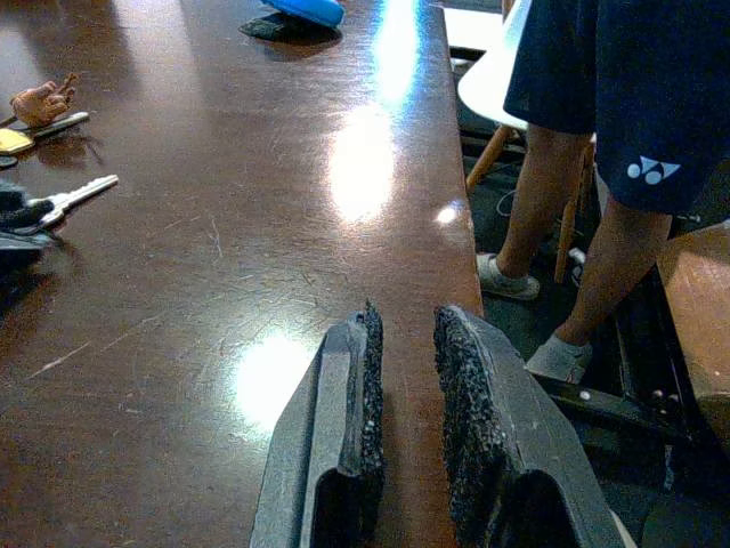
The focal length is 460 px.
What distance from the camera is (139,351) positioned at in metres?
0.137

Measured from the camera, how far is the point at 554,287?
100.3cm

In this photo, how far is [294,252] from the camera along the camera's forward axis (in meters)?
0.171

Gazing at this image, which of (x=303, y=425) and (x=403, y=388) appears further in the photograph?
(x=403, y=388)

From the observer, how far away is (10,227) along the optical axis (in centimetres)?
16.1

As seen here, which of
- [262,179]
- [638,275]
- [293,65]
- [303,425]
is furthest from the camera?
[638,275]

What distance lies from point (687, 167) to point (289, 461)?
637 millimetres

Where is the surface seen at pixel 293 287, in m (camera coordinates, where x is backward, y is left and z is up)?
(-0.158, 0.025, -0.007)

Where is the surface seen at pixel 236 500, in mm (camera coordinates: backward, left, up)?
(-106, 30, -54)

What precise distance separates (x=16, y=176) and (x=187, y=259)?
10.7 cm

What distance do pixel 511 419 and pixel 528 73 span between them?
797 millimetres

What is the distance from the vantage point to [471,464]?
7.4 cm

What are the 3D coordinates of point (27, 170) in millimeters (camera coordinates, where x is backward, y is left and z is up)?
(-210, 155, 44)

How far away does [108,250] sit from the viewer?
6.68 inches

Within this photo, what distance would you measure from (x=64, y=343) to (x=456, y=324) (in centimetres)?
11.8

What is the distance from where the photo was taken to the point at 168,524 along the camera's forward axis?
10.2cm

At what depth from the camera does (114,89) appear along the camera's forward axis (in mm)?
280

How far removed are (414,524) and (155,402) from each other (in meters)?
0.074

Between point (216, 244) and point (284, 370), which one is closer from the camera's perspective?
point (284, 370)

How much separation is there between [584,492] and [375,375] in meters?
0.039

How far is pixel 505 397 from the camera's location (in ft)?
0.250

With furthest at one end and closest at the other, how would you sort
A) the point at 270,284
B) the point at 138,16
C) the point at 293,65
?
the point at 138,16 → the point at 293,65 → the point at 270,284

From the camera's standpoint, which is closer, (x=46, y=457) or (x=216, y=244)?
(x=46, y=457)
